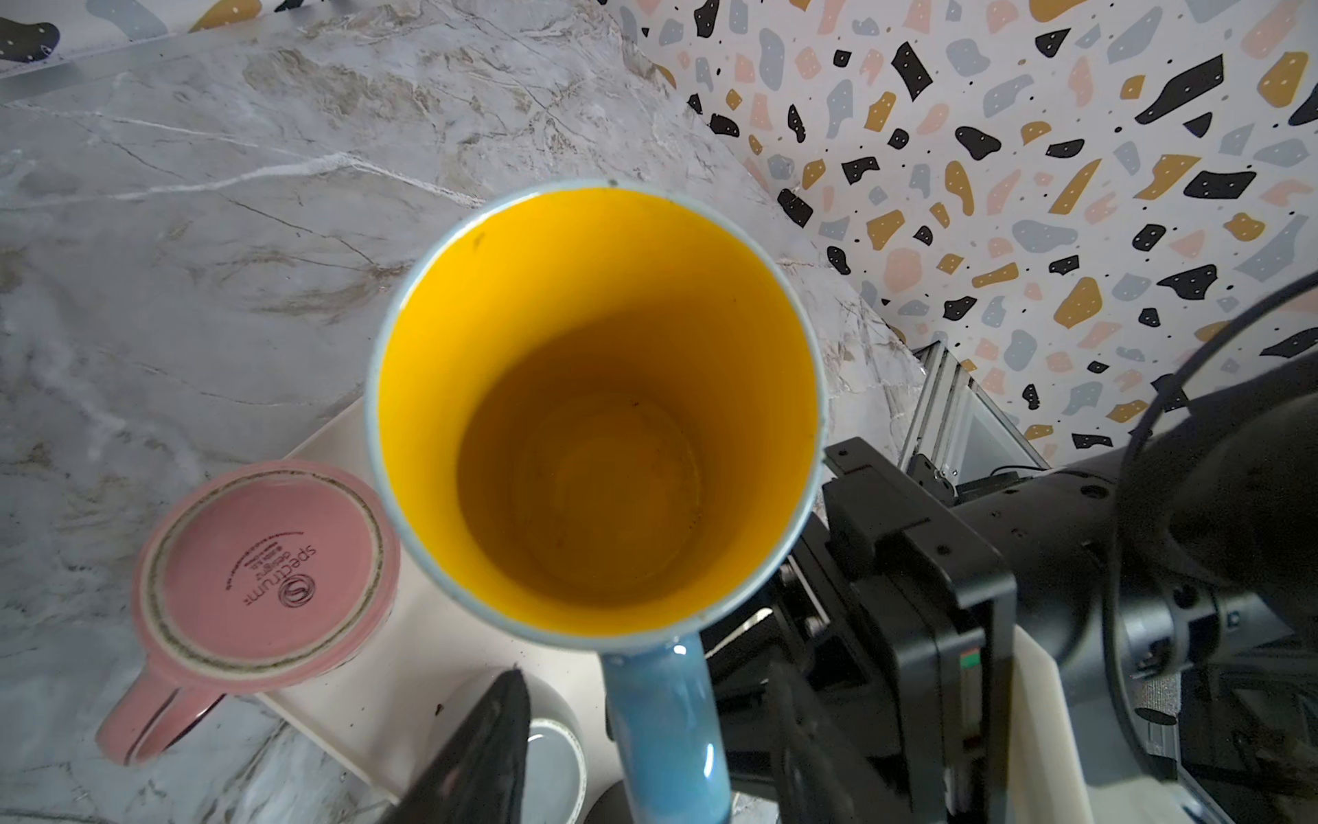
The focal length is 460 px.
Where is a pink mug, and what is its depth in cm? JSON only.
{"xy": [268, 564], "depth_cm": 18.7}
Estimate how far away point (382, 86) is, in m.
0.412
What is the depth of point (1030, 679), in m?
0.103
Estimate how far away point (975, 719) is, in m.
0.112
